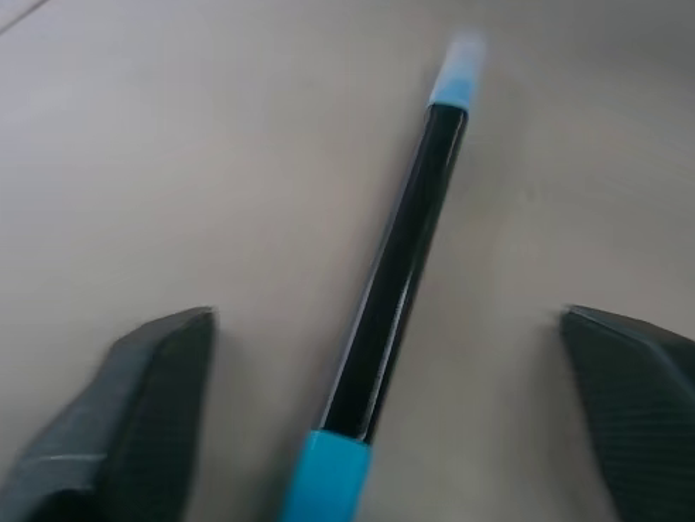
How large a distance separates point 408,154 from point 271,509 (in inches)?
3.12

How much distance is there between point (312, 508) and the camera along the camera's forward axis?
0.254 ft

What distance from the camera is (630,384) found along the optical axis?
3.08 inches

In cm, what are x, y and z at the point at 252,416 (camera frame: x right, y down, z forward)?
(-1.6, 2.7, 9.4)

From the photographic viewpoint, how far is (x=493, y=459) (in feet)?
0.302

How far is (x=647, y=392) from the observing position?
74 mm

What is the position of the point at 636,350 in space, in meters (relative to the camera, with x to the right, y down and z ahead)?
(0.040, 0.013, 0.078)

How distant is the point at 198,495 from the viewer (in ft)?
0.281

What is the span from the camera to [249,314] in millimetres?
104

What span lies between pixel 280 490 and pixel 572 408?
0.053m

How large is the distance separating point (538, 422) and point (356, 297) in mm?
39

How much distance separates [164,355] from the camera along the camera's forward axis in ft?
0.243

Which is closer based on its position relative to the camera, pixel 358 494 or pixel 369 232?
pixel 358 494

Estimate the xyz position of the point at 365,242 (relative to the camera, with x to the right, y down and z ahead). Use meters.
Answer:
(0.004, -0.004, 0.114)

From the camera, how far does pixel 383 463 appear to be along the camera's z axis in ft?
0.298

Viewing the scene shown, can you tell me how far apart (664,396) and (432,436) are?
1.45 inches

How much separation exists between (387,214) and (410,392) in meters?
0.039

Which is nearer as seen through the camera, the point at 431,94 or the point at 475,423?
the point at 475,423

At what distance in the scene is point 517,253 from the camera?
113 millimetres

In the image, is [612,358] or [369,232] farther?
[369,232]

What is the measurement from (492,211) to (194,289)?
63 millimetres
